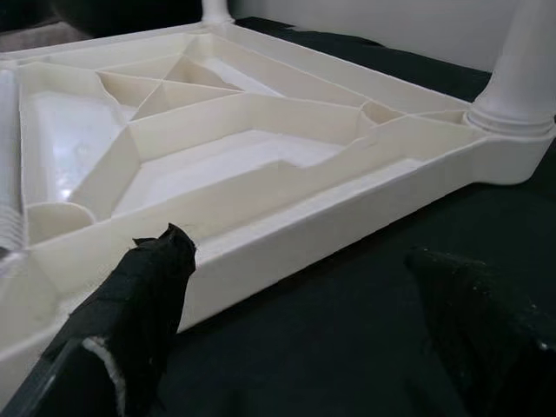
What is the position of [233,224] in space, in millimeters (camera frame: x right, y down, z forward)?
(-27, 8, 201)

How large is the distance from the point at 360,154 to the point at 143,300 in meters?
0.18

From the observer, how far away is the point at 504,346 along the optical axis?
2.52 inches

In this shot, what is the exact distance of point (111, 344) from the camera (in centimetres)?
5.9

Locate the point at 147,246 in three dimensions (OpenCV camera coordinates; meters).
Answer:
(-0.032, 0.009, 0.086)

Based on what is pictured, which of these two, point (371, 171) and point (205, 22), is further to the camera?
point (205, 22)

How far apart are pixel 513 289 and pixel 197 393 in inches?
5.05

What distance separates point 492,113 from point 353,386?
0.20 metres

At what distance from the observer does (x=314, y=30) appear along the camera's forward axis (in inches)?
24.21

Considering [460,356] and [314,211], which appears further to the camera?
[314,211]

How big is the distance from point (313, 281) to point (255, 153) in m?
0.14

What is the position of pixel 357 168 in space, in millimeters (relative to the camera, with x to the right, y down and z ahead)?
(50, -27, 231)

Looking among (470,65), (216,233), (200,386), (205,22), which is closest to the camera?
(200,386)

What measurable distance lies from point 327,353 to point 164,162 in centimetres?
19.8

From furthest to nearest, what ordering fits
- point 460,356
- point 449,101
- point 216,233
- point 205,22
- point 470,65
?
point 205,22, point 470,65, point 449,101, point 216,233, point 460,356

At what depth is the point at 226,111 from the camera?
0.31 meters

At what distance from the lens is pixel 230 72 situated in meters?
0.45

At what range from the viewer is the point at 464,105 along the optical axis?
0.820ft

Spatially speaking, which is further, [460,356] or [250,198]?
[250,198]

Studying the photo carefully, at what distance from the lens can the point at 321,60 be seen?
1.191 feet

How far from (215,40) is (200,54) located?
0.03 m

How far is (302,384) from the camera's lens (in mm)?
149

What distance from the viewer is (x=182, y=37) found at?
1.681ft
